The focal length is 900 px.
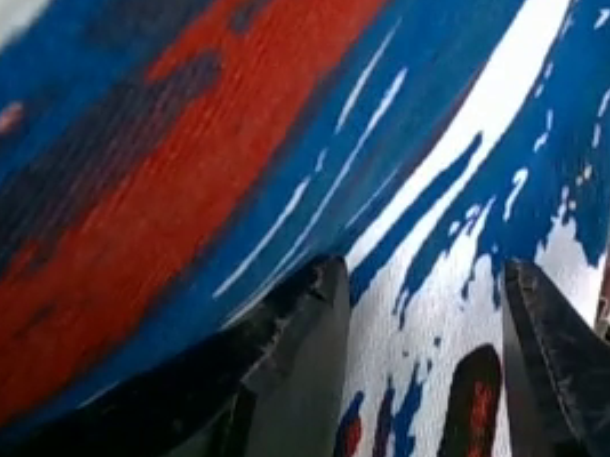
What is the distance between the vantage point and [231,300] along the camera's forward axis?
121 mm

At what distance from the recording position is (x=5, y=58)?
0.274 ft

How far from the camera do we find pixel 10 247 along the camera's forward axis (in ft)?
0.30

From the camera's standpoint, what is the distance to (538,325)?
11.6 cm

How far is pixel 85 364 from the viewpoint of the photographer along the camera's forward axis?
0.10 meters

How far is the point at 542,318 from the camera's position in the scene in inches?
4.64

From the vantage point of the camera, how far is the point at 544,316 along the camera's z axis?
4.68 inches

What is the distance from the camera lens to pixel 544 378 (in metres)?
0.10

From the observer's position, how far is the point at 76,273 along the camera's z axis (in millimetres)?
98

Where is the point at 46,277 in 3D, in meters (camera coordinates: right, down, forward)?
(-0.025, 0.005, 0.095)

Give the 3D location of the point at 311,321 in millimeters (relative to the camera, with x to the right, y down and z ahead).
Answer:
(1, 13, 125)

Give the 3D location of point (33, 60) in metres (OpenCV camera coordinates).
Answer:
(-0.024, -0.015, 0.086)
